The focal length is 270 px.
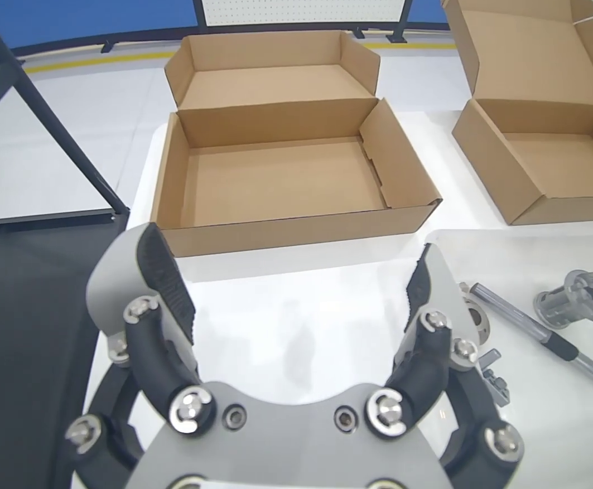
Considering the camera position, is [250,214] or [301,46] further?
[301,46]

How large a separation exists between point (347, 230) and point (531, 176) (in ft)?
0.792

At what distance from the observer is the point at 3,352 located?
340mm

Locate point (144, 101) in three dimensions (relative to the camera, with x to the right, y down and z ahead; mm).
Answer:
(-774, -734, 1250)

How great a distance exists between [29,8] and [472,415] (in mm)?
2205

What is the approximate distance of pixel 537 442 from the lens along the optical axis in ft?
0.841

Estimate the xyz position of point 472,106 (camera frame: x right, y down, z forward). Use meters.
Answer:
(0.275, -0.214, 0.416)

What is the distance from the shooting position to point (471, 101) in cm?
41.9

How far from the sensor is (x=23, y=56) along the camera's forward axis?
125.6 centimetres

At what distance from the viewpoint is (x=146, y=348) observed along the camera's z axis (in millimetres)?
71

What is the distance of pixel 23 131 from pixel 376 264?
166.6 cm

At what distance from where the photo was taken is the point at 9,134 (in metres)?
1.045

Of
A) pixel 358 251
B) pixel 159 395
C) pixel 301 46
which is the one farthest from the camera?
pixel 301 46

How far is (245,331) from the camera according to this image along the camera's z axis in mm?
282

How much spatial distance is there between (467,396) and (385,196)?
34.0 centimetres

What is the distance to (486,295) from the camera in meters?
0.314

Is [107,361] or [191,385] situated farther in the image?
[107,361]

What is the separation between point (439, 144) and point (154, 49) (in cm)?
178.5

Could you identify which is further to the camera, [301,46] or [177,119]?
[301,46]

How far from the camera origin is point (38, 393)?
12.51 inches

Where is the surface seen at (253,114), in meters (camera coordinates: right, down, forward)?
(-0.063, -0.192, 0.381)

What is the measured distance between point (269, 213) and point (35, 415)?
0.409 m

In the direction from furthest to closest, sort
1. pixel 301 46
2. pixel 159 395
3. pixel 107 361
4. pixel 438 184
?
pixel 301 46, pixel 438 184, pixel 107 361, pixel 159 395
